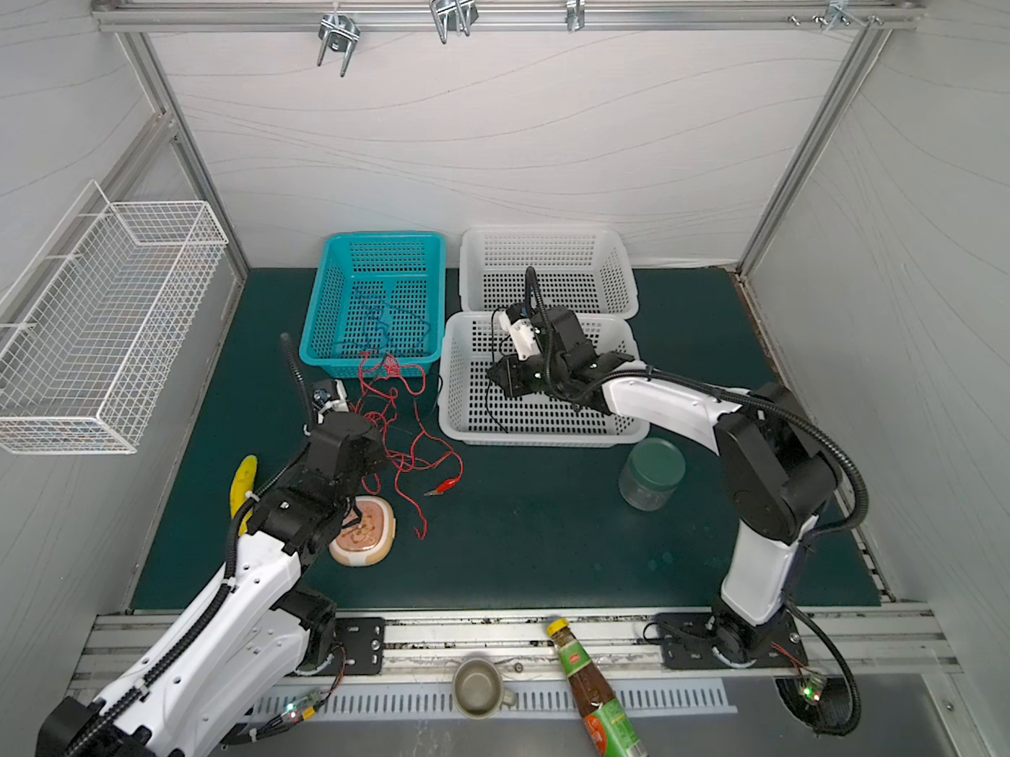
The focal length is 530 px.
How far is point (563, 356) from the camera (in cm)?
73.6
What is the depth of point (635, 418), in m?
0.66
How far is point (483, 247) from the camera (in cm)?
120.3
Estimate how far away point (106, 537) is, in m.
0.79
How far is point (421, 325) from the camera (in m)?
1.13
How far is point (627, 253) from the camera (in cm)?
114.4
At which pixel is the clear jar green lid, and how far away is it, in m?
(652, 473), 0.815 m
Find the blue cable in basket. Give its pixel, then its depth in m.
(394, 325), 1.134 m
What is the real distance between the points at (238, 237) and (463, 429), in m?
0.68
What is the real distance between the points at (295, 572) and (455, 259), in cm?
71.3
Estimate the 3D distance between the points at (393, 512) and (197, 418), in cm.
43.0
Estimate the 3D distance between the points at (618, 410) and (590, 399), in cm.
3.9
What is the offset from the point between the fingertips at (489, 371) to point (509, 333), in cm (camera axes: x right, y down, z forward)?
3.0, -6.9, -6.9
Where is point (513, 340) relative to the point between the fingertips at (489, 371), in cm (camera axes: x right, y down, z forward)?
3.7, -5.7, -7.8
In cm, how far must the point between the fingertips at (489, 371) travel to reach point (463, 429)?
12.5
